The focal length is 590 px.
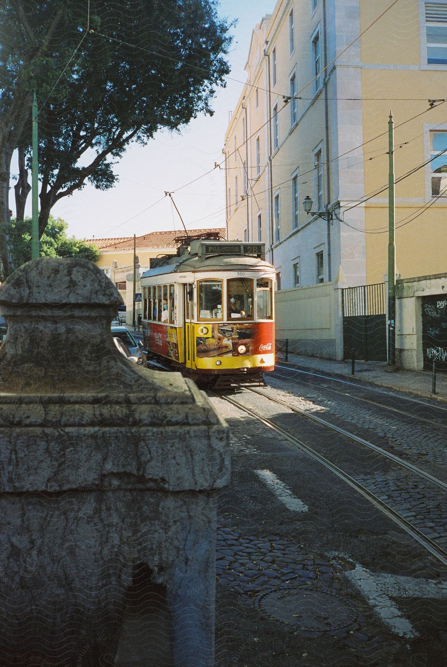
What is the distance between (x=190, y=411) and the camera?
1.67 meters

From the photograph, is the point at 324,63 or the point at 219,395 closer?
the point at 219,395

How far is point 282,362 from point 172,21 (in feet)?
38.9

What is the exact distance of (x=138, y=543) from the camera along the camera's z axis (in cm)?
167

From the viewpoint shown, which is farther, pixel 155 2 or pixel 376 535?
pixel 155 2

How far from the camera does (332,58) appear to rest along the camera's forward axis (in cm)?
2225

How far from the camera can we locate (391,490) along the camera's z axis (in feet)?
18.3

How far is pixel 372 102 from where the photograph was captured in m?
22.1

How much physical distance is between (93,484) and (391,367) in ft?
53.7

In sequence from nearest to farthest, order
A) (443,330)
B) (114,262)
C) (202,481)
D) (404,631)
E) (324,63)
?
(202,481), (404,631), (443,330), (324,63), (114,262)

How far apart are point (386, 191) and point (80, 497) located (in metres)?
22.2

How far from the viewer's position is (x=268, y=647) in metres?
2.78

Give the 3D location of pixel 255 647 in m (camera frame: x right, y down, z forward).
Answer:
(0.15, 1.47, 2.77)

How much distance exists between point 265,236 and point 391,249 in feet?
68.3

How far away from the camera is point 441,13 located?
22.3 metres

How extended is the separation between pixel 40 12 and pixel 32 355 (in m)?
15.2

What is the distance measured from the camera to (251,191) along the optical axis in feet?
135

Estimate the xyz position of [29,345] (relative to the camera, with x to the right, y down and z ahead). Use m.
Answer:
(-0.59, 0.04, 1.79)

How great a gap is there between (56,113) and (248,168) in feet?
87.4

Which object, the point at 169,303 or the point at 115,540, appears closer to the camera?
the point at 115,540

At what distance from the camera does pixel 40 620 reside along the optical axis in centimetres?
166

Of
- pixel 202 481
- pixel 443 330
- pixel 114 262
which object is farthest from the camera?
pixel 114 262

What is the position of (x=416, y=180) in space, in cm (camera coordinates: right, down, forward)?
(721, -574, 2216)
